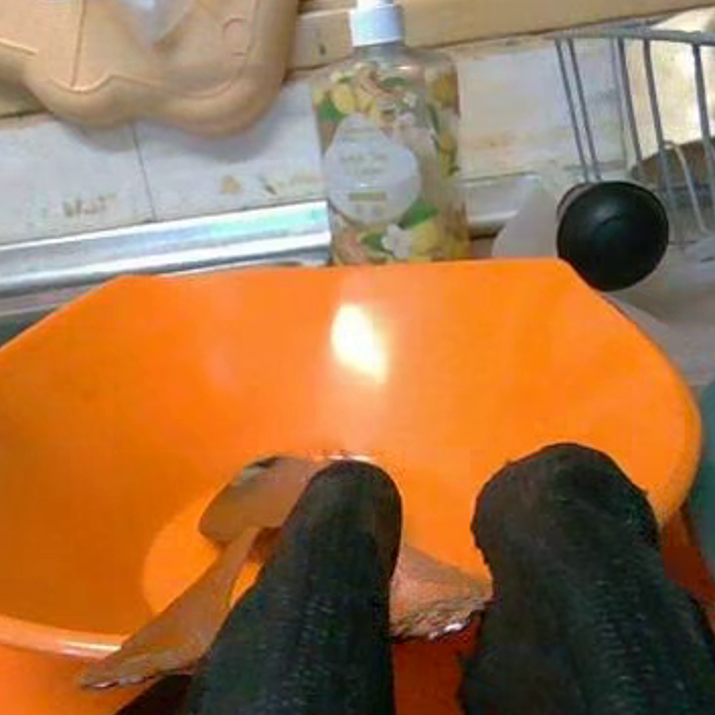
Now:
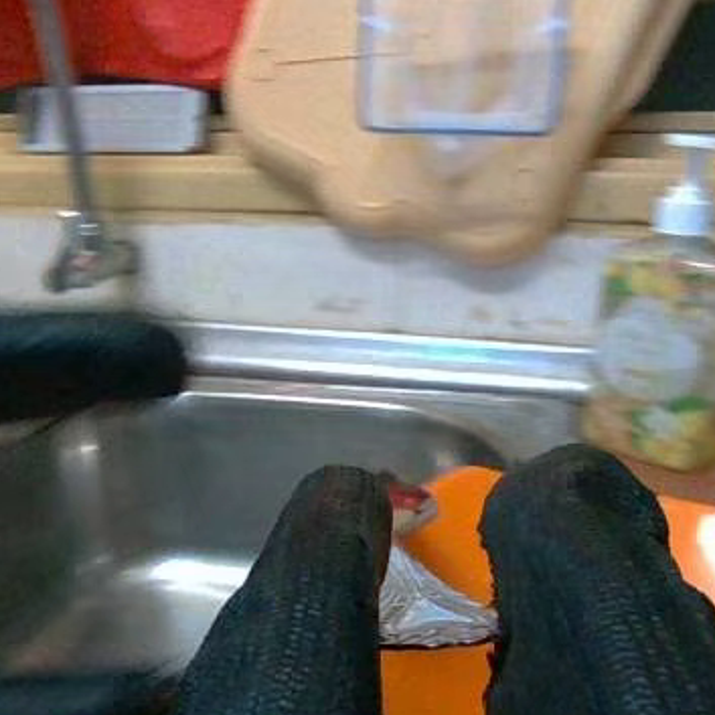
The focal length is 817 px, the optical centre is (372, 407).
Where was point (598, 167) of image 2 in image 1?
[309, 8]
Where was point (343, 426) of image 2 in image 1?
hidden
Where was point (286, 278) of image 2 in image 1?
[23, 188]
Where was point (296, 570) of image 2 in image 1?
on the gripper
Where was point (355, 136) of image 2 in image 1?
[49, 14]
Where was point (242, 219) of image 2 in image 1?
out of view
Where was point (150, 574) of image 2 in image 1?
out of view
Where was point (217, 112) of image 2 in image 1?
out of view
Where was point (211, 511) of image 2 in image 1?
out of view
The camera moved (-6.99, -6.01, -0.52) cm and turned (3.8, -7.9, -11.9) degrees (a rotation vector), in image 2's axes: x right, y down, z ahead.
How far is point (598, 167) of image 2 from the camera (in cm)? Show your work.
Match in image 1: (309, 8)
Lens distortion: small
Without the rotation = (309, 8) rotated by (-3.8, 7.9, 11.9) degrees = (497, 78)
Parallax in x = 497 − 598 = -101 px
Pixels from centre = 497 − 372 = 125 px
Depth = (focal length × move right − pixels from centre × move ahead) / parallax = (817 × (-6.99) − 125 × (-0.52)) / (-101) = (-5710.83 − (-65)) / (-101) = -5645.83 / (-101) = 55.9 cm
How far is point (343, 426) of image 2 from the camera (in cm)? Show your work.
Match in image 1: hidden, so can't triangulate
Depth by eye ≈ 56.2 cm
